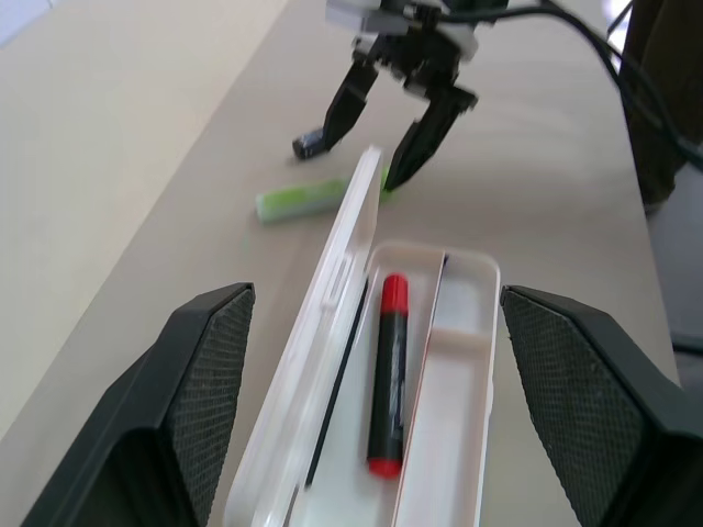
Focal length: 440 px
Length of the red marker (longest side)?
Approximately 12 centimetres
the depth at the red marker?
Approximately 24 centimetres
